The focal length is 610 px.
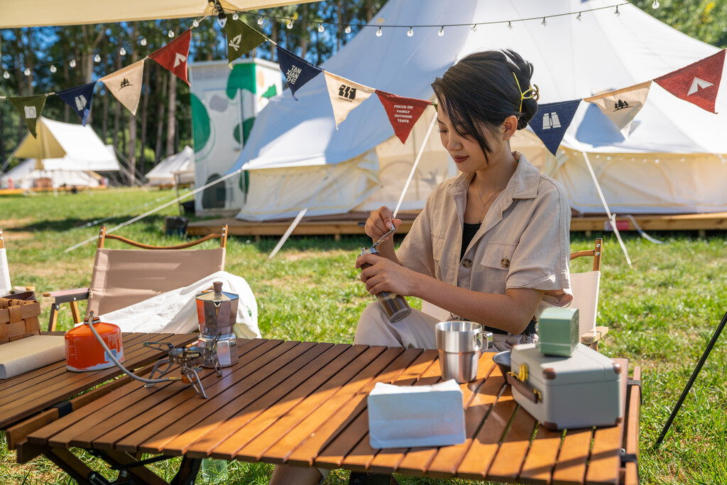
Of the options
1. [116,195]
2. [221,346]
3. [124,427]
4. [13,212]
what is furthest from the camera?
[116,195]

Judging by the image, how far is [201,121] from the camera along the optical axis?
33.8 feet

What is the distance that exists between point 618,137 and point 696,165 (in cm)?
109

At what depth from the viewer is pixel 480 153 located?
1989 mm

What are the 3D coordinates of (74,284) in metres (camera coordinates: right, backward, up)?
(-2.86, -6.03, -0.41)

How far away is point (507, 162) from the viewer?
82.9 inches

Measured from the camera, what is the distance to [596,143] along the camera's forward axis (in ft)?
23.6

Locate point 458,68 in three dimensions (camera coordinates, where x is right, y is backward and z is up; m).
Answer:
(0.30, -1.94, 0.55)

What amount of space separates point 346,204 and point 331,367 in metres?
6.47

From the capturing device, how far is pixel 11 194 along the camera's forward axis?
22.8m

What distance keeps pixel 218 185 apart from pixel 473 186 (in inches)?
350

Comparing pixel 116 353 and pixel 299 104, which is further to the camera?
pixel 299 104

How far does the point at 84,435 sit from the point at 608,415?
3.52ft

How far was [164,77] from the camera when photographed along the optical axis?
3238 centimetres

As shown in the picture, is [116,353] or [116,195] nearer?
[116,353]

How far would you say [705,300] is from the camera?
14.6ft

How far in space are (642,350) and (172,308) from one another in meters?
2.70

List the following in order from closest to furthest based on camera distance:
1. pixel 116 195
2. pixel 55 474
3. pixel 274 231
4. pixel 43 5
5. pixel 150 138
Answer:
pixel 55 474 → pixel 43 5 → pixel 274 231 → pixel 116 195 → pixel 150 138

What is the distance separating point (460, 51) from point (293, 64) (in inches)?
148

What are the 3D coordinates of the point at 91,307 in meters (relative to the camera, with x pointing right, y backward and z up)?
(-1.56, -3.52, -0.38)

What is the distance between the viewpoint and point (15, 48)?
28797mm

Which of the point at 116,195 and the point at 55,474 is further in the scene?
the point at 116,195

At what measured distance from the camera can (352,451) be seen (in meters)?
1.16
